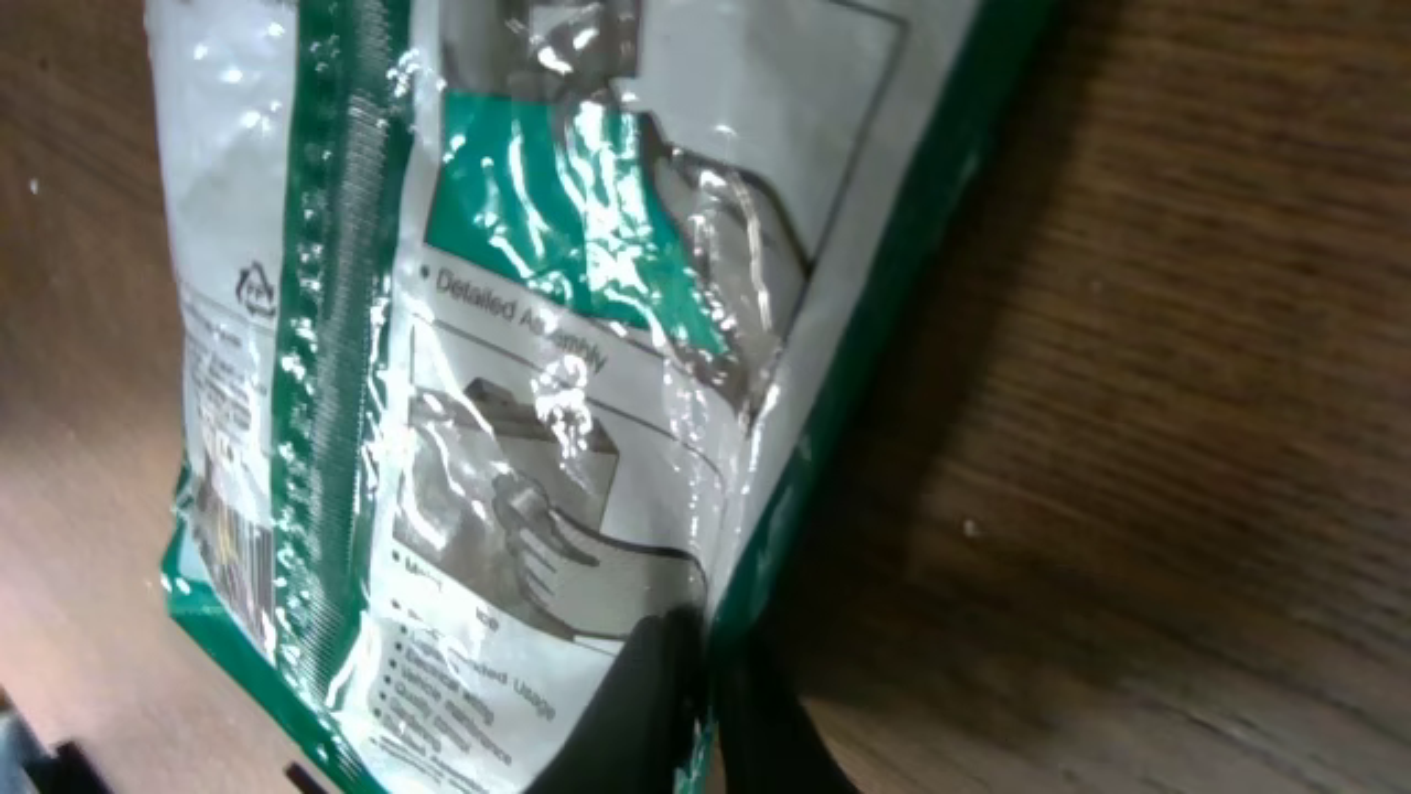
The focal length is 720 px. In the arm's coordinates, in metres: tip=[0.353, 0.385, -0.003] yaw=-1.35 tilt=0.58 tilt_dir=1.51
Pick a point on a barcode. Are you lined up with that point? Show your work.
Barcode: pixel (232, 539)
Spot straight below the gripper: (697, 657)
Error right in the picture ≈ -0.101 m
Error up in the picture ≈ -0.006 m (as if seen from straight overhead; perspective puts the point's pixel above the landing spot)
Picture right, in the arm's axes = (cos(yaw), sin(yaw)) = (cos(-1.35), sin(-1.35)) = (0.219, -0.976)
Picture up, in the arm's axes = (-sin(yaw), cos(yaw)) = (0.976, 0.219)
Move = error right · picture right + error up · picture up = -0.101 · (0.219, -0.976) + (-0.006) · (0.976, 0.219) = (-0.028, 0.097) m
New position = tip + move = (0.353, 0.385) + (-0.028, 0.097) = (0.325, 0.482) m
Length of the move = √((-0.028)² + 0.097²) = 0.101 m
Lined up (within 0.02 m)? 0.101 ≥ 0.02, so no
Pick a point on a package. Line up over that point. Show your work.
Package: pixel (556, 219)
Spot straight below the gripper: (697, 657)
Error right in the picture ≈ -0.017 m
Error up in the picture ≈ 0.056 m
Picture right, in the arm's axes = (cos(yaw), sin(yaw)) = (cos(-1.35), sin(-1.35)) = (0.219, -0.976)
Picture up, in the arm's axes = (-sin(yaw), cos(yaw)) = (0.976, 0.219)
Move = error right · picture right + error up · picture up = -0.017 · (0.219, -0.976) + 0.056 · (0.976, 0.219) = (0.051, 0.029) m
New position = tip + move = (0.353, 0.385) + (0.051, 0.029) = (0.404, 0.414) m
Length of the move = √(0.051² + 0.029²) = 0.059 m
Already lined up (within 0.02 m)? 0.059 ≥ 0.02, so no
